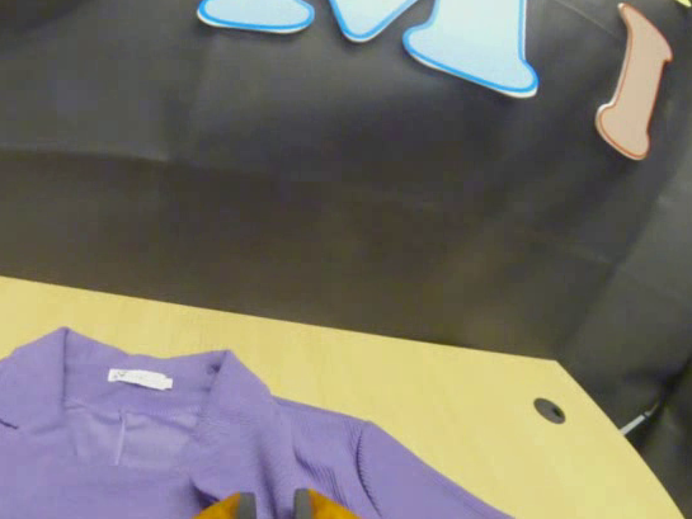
### which of the spot at (279, 475) and the pale wooden table located at (433, 415) does the camera see from farther away
The pale wooden table located at (433, 415)

### how far apart the spot at (279, 475) and the pale wooden table located at (433, 415)
Approximately 8.3 inches

### In this picture, how far from the camera is the black cloth wall located at (254, 188)?
Approximately 16.6 inches

### camera to the spot at (370, 462) distance pls
Approximately 11.2 inches

### how far is it the spot at (370, 462) to the black cloth wall located at (254, 188)
Approximately 12.7 inches

